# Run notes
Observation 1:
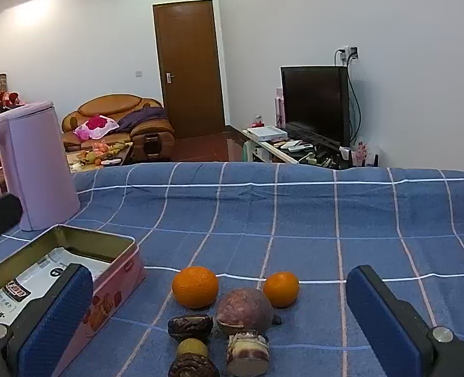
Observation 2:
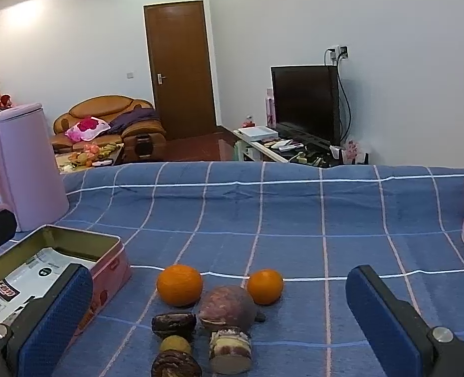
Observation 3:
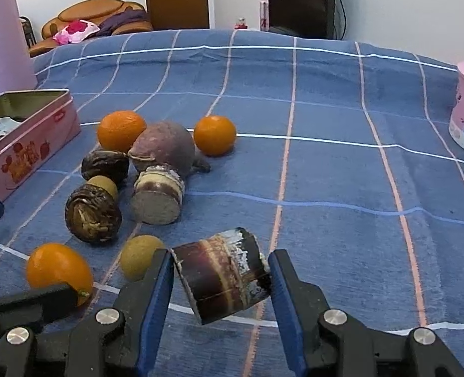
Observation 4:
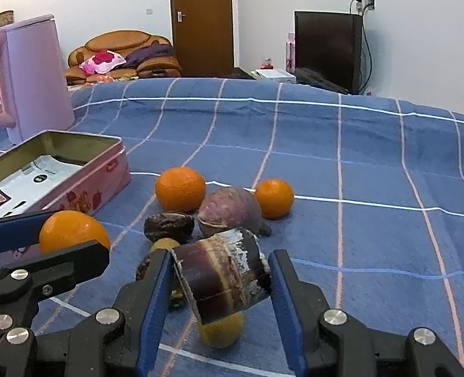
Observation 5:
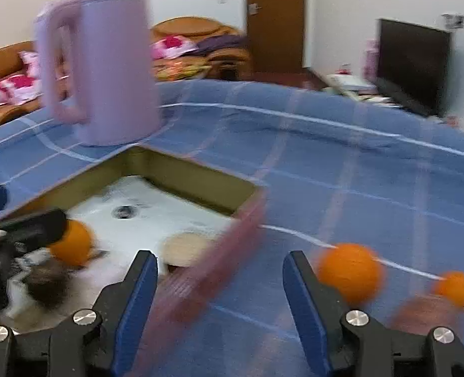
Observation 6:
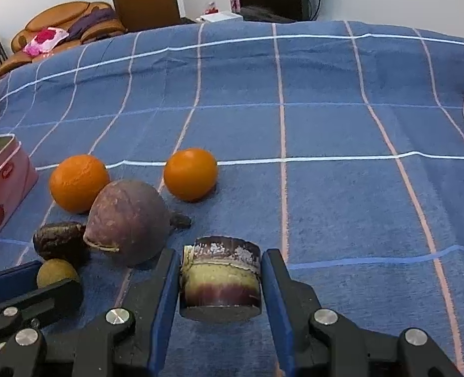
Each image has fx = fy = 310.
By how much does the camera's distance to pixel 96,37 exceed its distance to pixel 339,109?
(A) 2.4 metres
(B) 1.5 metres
(A)
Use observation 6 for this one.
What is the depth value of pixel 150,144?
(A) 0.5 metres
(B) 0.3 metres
(B)
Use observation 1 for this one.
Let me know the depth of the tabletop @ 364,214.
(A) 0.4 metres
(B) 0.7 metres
(A)
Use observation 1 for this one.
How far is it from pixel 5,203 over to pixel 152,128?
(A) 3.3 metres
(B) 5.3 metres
(A)
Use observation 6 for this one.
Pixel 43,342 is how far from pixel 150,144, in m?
0.2 metres
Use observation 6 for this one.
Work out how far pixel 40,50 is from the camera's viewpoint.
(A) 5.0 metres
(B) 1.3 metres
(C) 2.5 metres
(C)
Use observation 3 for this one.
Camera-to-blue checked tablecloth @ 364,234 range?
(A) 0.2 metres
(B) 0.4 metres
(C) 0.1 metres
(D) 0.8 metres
(A)
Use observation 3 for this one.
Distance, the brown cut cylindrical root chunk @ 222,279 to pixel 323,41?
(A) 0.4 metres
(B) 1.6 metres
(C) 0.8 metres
(A)
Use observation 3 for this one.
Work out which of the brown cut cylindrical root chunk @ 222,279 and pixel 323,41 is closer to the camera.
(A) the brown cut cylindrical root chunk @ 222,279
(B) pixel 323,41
(A)
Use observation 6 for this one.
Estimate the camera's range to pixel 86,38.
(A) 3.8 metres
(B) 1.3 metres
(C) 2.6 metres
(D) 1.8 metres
(C)
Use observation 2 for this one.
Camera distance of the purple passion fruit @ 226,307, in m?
0.2 metres
